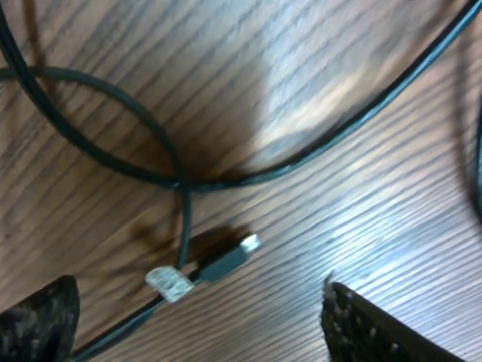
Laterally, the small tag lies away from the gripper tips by 0.015 m left.
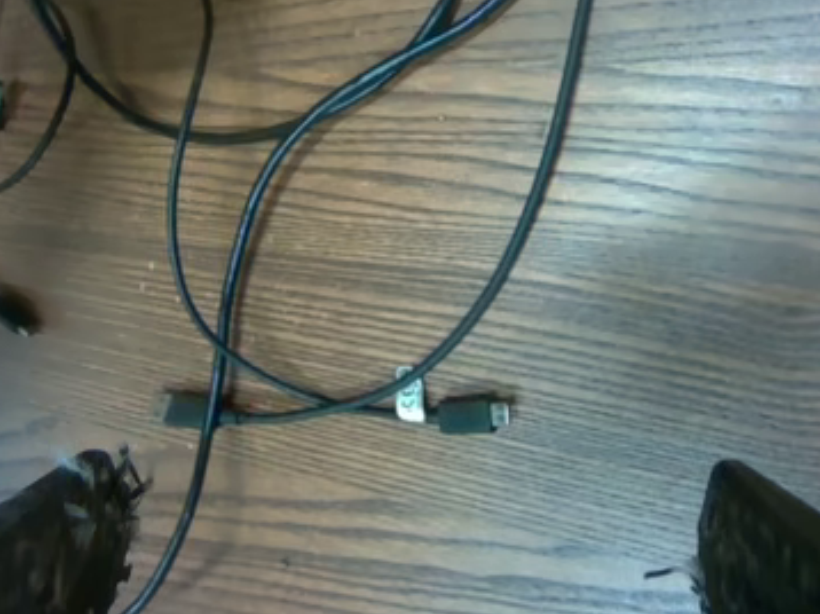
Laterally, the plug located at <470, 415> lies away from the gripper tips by 0.015 m right.
